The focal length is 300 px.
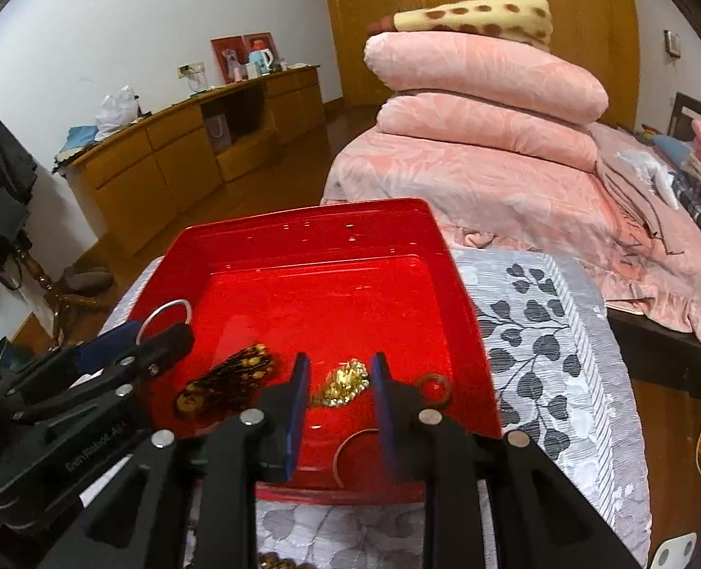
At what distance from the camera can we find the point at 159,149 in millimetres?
1172

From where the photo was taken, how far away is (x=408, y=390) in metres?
0.090

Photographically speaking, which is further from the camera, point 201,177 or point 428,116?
point 201,177

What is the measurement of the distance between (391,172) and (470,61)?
360 millimetres

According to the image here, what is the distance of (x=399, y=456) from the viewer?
6.3 cm

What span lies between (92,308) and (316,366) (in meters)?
1.538

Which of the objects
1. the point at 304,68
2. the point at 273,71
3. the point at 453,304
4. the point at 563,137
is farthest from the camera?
the point at 304,68

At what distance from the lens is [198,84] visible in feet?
5.228

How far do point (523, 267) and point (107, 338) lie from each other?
35.5cm

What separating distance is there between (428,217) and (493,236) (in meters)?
0.409

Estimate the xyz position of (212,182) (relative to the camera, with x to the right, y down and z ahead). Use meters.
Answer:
(-0.828, -0.624, 1.568)

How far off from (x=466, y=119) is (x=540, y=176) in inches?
8.97

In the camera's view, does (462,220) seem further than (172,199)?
No

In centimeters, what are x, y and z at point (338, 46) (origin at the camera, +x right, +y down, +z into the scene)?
(-12.3, -300.1, 281.2)

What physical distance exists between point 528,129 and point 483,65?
0.193m

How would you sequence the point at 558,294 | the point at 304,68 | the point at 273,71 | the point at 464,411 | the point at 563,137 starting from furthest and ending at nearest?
the point at 304,68 > the point at 273,71 > the point at 563,137 > the point at 558,294 > the point at 464,411

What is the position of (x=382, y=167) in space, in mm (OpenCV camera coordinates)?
(73, -261, 619)

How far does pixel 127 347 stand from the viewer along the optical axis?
0.145 metres

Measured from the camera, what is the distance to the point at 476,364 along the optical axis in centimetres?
14.8

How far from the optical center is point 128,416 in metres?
0.070

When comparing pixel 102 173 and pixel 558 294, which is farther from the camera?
pixel 102 173

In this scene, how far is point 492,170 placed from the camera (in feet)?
1.890

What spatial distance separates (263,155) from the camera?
1.824 meters
